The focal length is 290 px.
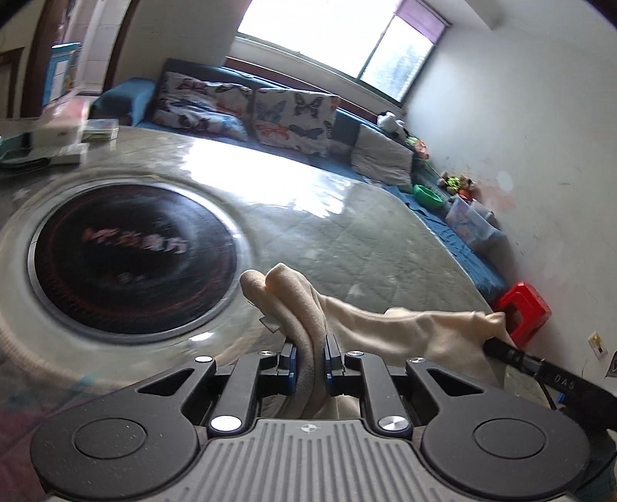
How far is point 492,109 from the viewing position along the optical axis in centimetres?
184.9

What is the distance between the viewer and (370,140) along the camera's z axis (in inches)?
81.87

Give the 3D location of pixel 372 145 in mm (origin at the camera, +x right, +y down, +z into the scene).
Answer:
(494, -1008, 2092)

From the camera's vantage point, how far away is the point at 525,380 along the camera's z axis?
35.5cm

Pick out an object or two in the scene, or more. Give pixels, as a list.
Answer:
- cream garment (405, 328)

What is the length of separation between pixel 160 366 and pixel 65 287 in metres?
0.112

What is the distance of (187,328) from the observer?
210 mm

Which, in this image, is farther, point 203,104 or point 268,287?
point 203,104

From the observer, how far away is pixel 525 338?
1.413m

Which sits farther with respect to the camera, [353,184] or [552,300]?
[552,300]

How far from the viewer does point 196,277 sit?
0.831ft

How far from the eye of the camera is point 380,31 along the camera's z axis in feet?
7.036

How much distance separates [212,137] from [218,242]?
134.6cm

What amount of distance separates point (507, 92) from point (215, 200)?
269.8 cm

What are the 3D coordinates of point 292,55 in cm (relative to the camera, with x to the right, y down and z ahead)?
(-16.7, -198.6, 207.2)

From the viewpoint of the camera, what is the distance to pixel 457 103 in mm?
2170

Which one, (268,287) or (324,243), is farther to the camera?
(324,243)

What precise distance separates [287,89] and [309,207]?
5.391 feet
